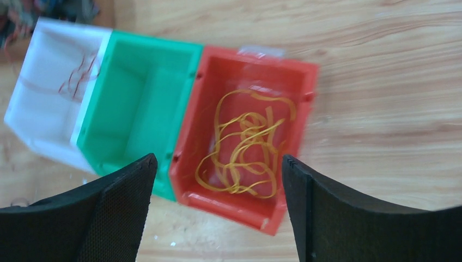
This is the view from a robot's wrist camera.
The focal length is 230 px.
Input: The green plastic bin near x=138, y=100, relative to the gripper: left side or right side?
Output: That's left.
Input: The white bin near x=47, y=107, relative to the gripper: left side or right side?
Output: That's left.
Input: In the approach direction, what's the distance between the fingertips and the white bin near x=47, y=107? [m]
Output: Close to 0.161 m.
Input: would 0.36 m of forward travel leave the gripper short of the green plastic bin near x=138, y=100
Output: no
